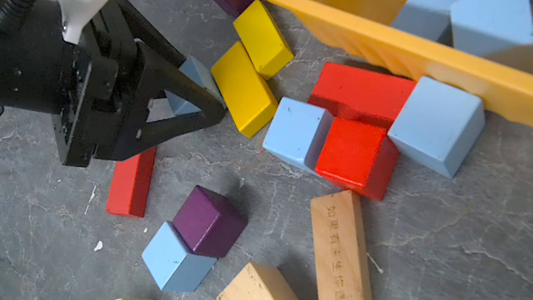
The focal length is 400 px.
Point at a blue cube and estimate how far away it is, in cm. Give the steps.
Pixel: (441, 121)
Endpoints: (405, 104), (473, 145)
Size in pixels = √((473 − 405)² + (145 − 104)²) = 79 px
Actual size ≈ 3.5 cm
Depth = focal length × actual size / size in pixels = 400 × 3.5 / 79 = 17.7 cm
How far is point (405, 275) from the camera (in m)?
0.198
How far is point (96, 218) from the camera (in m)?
0.341
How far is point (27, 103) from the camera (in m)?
0.210
